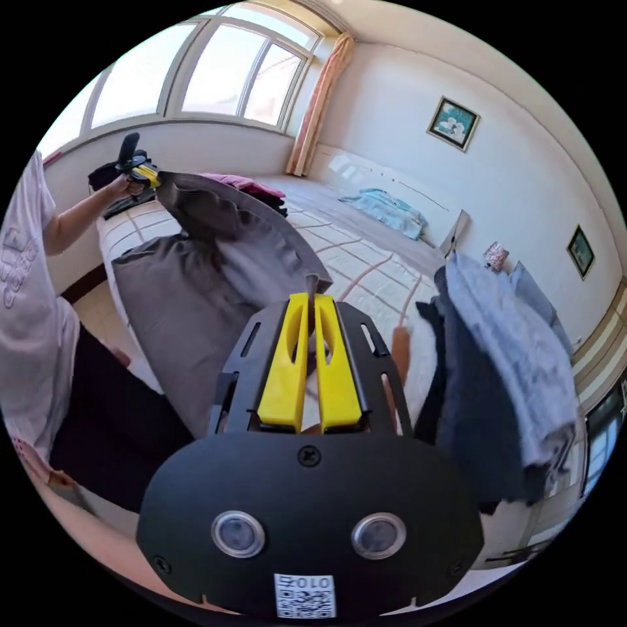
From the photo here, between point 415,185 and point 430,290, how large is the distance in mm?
1455

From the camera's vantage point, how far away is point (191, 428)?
21.5 centimetres

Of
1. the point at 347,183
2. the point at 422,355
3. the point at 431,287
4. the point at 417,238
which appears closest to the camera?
the point at 422,355

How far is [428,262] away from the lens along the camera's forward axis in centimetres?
98.1

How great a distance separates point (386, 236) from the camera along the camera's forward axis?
3.424 feet

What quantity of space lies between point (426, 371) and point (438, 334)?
0.059 metres

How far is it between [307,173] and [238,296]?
219.2 centimetres

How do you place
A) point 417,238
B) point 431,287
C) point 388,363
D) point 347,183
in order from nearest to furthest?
point 388,363, point 431,287, point 417,238, point 347,183

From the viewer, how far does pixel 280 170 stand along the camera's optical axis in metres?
1.597

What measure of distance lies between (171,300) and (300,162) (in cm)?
206.7

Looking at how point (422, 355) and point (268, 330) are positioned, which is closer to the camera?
point (268, 330)

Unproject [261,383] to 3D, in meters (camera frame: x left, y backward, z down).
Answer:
(0.021, -0.068, 0.025)

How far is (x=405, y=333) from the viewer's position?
337 millimetres

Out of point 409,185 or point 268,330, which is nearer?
point 268,330

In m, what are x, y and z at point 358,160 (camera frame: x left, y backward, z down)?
(-0.487, -1.488, -1.708)

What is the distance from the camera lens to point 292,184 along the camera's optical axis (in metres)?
1.359

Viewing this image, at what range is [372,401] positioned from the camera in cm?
6.3

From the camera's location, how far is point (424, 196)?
4.471 feet

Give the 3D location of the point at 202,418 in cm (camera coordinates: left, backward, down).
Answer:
(16.4, -21.7, 14.5)

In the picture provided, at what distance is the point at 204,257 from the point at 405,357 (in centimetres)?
48.5

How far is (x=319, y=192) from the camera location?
1.388m

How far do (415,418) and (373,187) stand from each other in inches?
83.34

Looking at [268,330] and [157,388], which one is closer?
[268,330]
